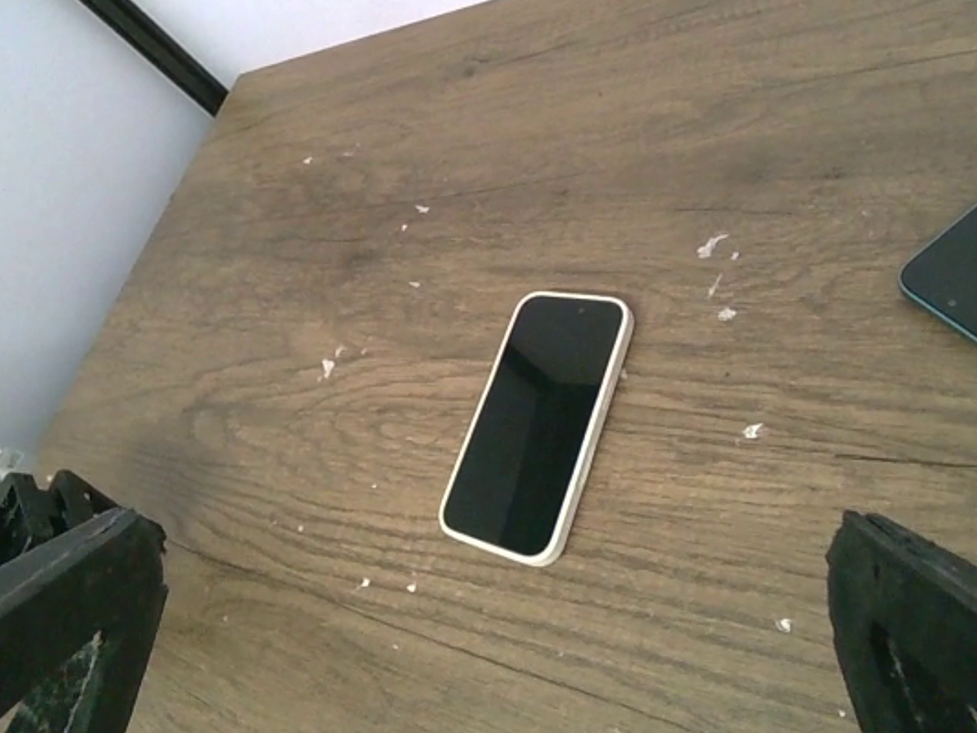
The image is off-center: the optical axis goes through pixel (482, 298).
1. Estimate the offset from the camera to the phone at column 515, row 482 in metres, expressed along x right, y down, z forward.
(0.018, 0.098, 0.379)
